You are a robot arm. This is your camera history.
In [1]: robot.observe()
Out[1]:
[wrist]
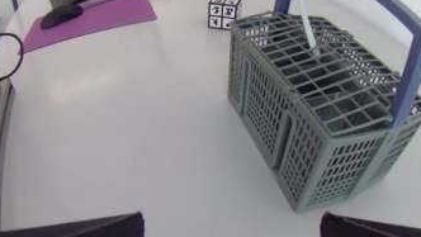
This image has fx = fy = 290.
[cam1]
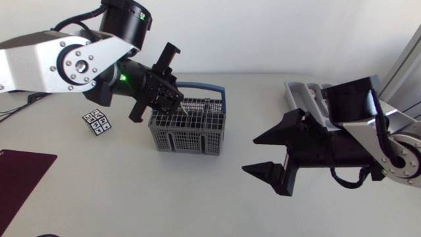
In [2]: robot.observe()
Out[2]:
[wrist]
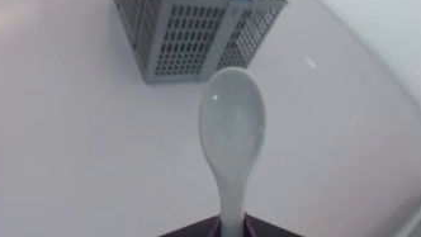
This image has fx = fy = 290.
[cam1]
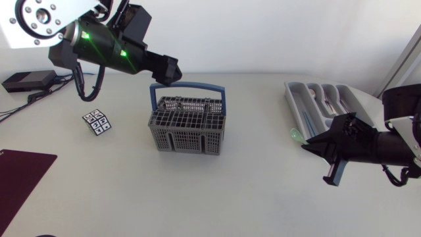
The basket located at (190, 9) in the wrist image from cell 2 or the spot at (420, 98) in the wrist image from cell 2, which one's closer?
the basket located at (190, 9) in the wrist image from cell 2
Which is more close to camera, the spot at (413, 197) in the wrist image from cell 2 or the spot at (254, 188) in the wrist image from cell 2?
the spot at (254, 188) in the wrist image from cell 2
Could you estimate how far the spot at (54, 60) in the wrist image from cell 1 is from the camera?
52.8 cm
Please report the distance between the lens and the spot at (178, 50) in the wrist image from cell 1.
53.4 cm
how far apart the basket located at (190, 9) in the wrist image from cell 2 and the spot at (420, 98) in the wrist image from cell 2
58.0 cm
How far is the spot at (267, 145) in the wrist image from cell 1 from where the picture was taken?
32.2 cm
